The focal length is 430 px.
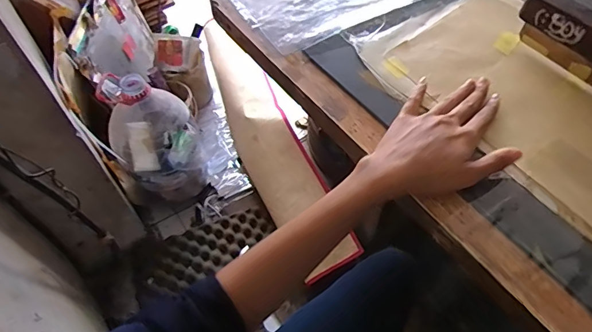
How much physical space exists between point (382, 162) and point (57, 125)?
72.2cm

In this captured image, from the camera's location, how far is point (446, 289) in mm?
1116

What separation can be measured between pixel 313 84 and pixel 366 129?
0.079m

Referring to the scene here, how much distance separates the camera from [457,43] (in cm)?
48.2

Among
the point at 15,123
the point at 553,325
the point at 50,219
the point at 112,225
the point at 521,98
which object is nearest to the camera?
the point at 553,325

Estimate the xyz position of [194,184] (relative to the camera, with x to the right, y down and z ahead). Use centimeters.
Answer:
(-31.0, 5.7, 130.3)

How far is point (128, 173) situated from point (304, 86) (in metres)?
0.918

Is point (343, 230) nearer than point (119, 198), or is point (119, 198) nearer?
point (343, 230)

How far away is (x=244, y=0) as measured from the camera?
1.750 feet

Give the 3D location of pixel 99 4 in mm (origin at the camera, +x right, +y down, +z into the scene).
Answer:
(-586, -481, 1275)

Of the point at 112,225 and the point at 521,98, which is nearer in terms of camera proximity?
the point at 521,98

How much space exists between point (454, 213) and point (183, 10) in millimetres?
1777

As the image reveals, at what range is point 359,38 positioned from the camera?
49.0cm

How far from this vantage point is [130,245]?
122.5 centimetres

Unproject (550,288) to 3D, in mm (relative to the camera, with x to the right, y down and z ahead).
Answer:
(191, 92, 320)

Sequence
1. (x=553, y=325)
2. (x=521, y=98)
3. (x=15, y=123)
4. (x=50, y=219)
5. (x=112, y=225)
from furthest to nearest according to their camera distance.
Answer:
(x=112, y=225), (x=50, y=219), (x=15, y=123), (x=521, y=98), (x=553, y=325)

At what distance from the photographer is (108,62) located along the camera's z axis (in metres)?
1.382

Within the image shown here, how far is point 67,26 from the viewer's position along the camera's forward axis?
3.800ft

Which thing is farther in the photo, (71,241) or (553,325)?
(71,241)

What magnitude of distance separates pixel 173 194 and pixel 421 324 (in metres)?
0.781

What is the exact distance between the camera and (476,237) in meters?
0.350

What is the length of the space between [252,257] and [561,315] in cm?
24.1

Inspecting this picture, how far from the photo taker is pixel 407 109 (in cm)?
40.8
